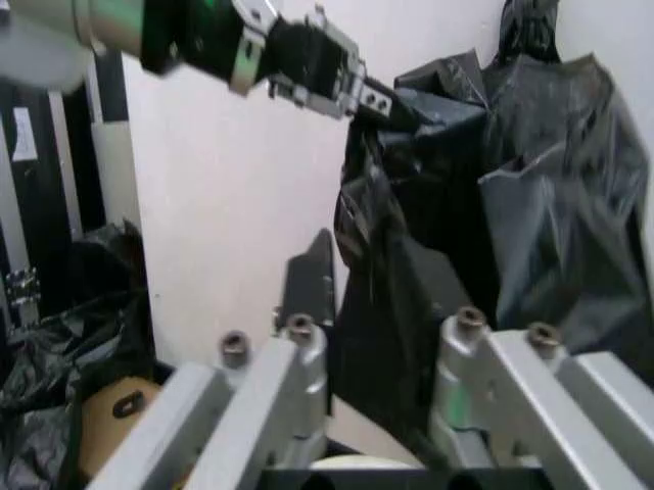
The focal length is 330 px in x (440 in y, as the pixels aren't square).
is the spot at (319, 199) more distant from the lens than the spot at (20, 143)
Yes or no? no
Compute the depth of the spot at (19, 203) in camera coordinates. Use centimetres. Number only. 93.6
What is the distance between the camera and the spot at (299, 66) (centimetres)? Number only. 19.4
What's the camera's distance to the spot at (491, 57) (centimetres)? Number only. 41.7
What's the camera's distance to the spot at (113, 142) (centimetres)? Number only. 101.5
What is the distance between the camera and the spot at (619, 40) (centimetres)? Number only. 36.1
Give the 3D distance separating the spot at (20, 143) and the spot at (113, 142). Use centimetres. Number only. 22.3
